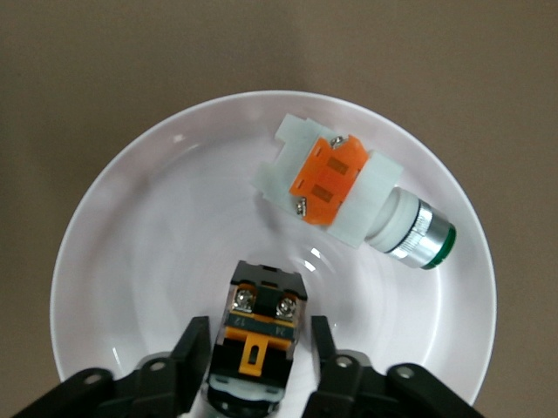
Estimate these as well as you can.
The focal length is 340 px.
The planar move that aligns the end effector with the white plate at [161, 228] is 0.042 m left and 0.053 m up.
From the viewpoint of this photo, the white plate at [161, 228] is 0.150 m away.
